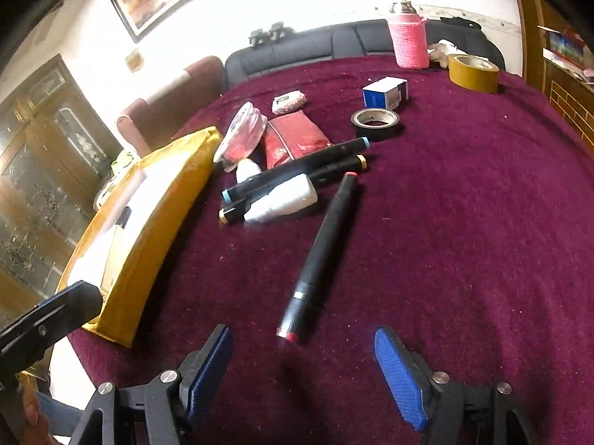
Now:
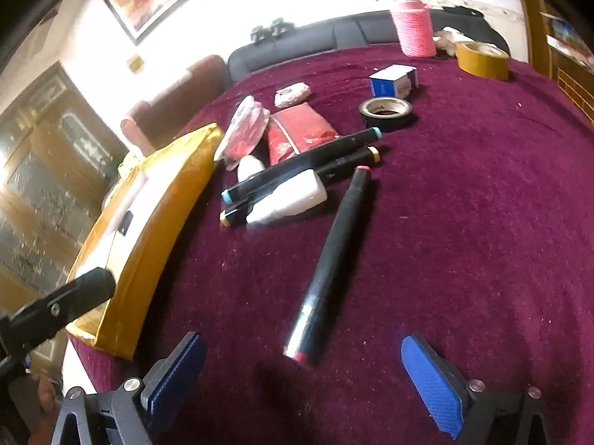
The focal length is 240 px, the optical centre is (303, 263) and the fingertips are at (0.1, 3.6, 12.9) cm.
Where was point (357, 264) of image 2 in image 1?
[343, 257]
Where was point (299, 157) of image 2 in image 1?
[294, 162]
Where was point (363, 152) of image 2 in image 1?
[352, 160]
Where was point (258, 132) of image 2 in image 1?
[256, 137]
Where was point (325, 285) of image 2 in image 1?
[314, 276]
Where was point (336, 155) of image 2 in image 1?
[327, 161]
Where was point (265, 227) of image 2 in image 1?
[261, 225]
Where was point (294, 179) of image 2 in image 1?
[289, 182]
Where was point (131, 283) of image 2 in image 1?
[132, 274]
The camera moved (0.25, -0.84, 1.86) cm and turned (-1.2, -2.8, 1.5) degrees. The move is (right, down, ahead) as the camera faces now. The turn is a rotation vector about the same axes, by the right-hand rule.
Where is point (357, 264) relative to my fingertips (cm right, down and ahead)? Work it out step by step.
Same point in image 1: (343, 257)
Lens distortion: small
Without the rotation = (343, 257) rotated by (1.2, 2.8, -1.5) degrees = (355, 251)
Shift in y = 251 - 264 = -13 px
Pixels from centre = 251 - 263 = -12 px
Depth = (focal length * move down - pixels from centre * move ahead) / shift = (240 * (-0.84) - (-12) * 1.86) / (-13) = (-201.6 - (-22.32)) / (-13) = -179.28 / (-13) = 13.8 cm
Right of the camera = (x - centre x) * depth / focal length = (357 - 303) * 13.8 / 240 = 3.1 cm
Down from the camera = (y - centre y) * depth / focal length = (264 - 263) * 13.8 / 240 = 0.1 cm
From the fingertips = (right, down, depth) - fingertips = (3.1, 0.1, 13.8) - (0.1, 3.6, 12.9) = (3.0, -3.5, 0.9) cm
If I closed now, would that point be between the fingertips? no
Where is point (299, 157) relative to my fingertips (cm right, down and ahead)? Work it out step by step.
Same point in image 1: (294, 162)
Lens distortion: small
Without the rotation = (294, 162) rotated by (1.2, 2.8, -1.5) degrees = (303, 156)
Shift in x = 303 - 299 = 4 px, too small to triangulate
Depth by eye: about 18.3 cm
Right of the camera: about -0.3 cm
Down from the camera: about -8.7 cm
From the fingertips = (right, down, depth) - fingertips = (-0.3, -8.7, 18.3) - (0.1, 3.6, 12.9) = (-0.4, -12.3, 5.4) cm
If I closed now, would that point be between the fingertips? no
